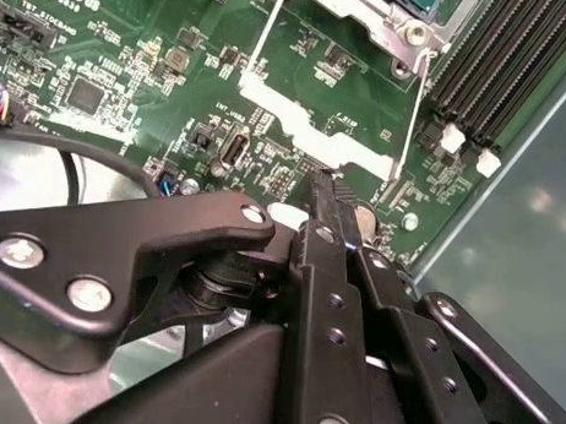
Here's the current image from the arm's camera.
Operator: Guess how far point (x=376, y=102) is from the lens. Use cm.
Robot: Roughly 20.1 cm.
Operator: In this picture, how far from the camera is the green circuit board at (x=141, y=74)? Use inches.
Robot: Its depth is about 7.3 in.
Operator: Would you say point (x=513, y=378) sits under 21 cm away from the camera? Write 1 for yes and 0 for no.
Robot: 1
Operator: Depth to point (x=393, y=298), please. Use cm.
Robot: Around 11.7 cm.
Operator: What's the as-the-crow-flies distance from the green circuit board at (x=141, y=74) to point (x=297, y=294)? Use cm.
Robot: Straight line: 12.5 cm.
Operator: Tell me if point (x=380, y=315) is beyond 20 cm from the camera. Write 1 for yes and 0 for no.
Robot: 0
